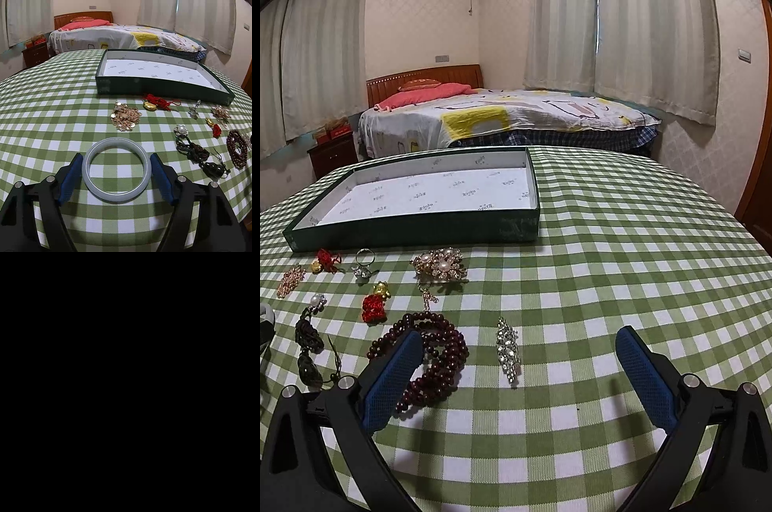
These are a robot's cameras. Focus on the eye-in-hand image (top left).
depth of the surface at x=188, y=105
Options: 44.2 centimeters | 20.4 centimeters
20.4 centimeters
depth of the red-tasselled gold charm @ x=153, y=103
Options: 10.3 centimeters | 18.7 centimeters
18.7 centimeters
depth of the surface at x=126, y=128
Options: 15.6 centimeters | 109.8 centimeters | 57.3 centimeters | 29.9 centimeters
15.6 centimeters
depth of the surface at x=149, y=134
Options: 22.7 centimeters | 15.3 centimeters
15.3 centimeters
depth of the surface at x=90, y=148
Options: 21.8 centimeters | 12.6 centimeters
12.6 centimeters
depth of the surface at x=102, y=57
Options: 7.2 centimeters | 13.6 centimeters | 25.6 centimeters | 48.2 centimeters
25.6 centimeters
